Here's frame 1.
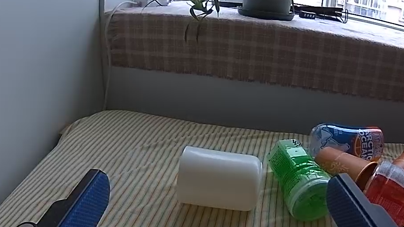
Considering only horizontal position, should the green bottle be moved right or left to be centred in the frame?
left
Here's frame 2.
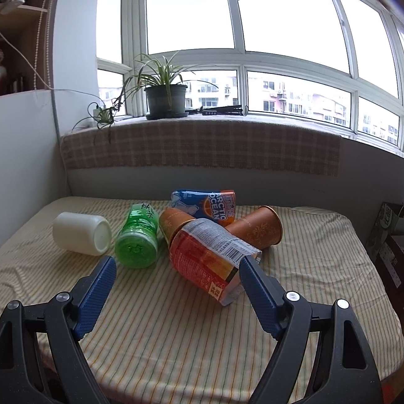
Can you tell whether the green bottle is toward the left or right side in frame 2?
left
